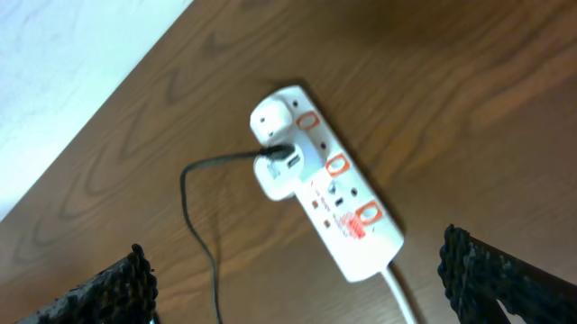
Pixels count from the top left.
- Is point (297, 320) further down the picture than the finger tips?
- Yes.
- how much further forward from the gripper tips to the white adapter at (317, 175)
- That'd be 186 millimetres.
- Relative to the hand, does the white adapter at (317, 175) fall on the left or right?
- Right, that's it.
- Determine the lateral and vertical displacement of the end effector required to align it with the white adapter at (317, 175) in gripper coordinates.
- You'd move 30 millimetres to the right and 63 millimetres down.
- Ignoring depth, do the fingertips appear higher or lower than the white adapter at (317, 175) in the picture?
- The fingertips are lower in the picture.
